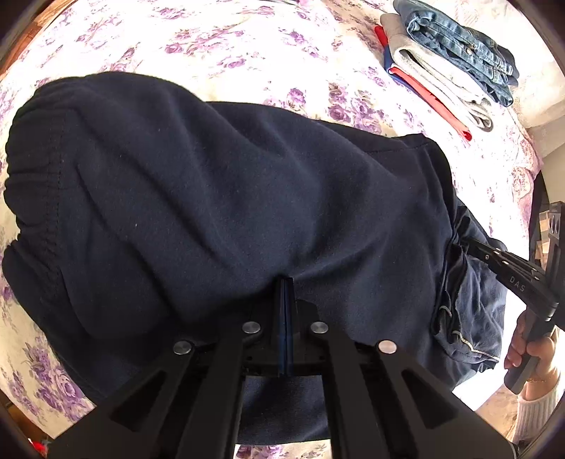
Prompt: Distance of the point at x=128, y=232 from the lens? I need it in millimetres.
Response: 75

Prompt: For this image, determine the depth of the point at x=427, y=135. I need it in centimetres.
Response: 20.2

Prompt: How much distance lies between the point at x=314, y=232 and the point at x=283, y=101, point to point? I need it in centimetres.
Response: 9.4

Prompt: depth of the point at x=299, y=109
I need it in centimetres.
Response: 13.6

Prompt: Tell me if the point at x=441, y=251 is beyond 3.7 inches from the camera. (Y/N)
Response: Y

